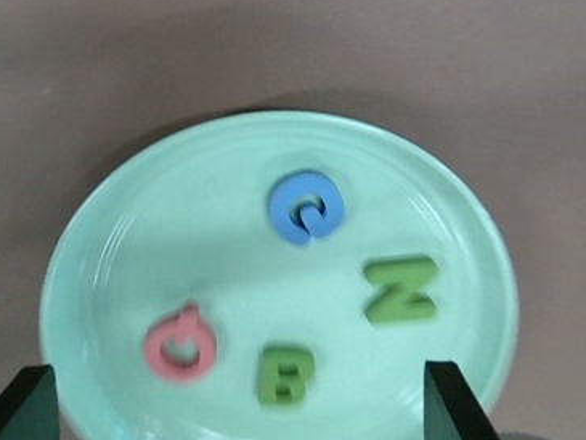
Input: Is the mint green plate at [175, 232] to the gripper's left or to its right?
Output: Left.
Input: With 0.042 m more along my pointing direction, would I still be short of the mint green plate?
Output: Yep.
